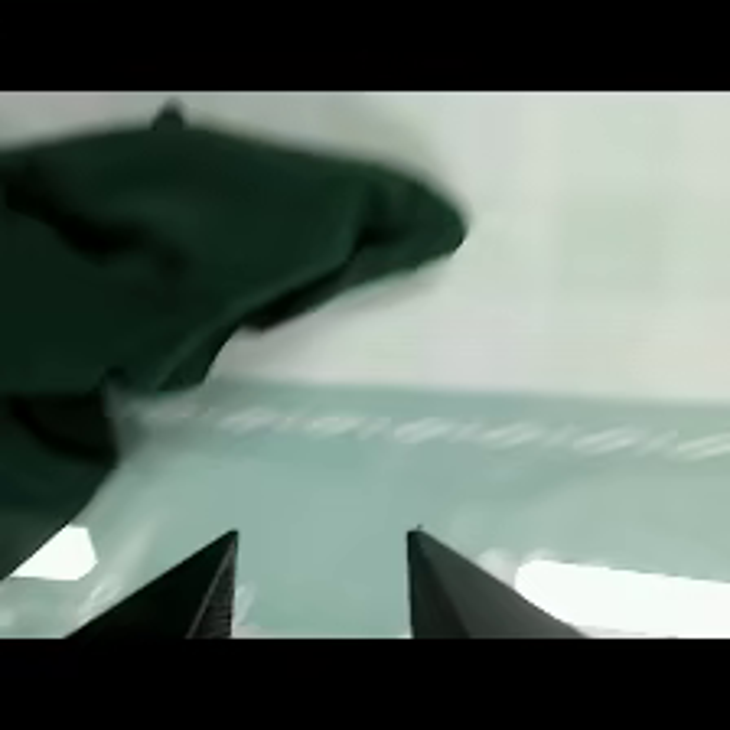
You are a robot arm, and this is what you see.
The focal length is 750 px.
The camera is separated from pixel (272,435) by 320 mm.
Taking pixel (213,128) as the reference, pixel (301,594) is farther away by 76 mm.
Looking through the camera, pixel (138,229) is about 280 mm away.
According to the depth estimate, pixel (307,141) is 272 mm from the camera.
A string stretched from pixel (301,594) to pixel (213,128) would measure 206 mm.
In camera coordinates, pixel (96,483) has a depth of 343 mm.
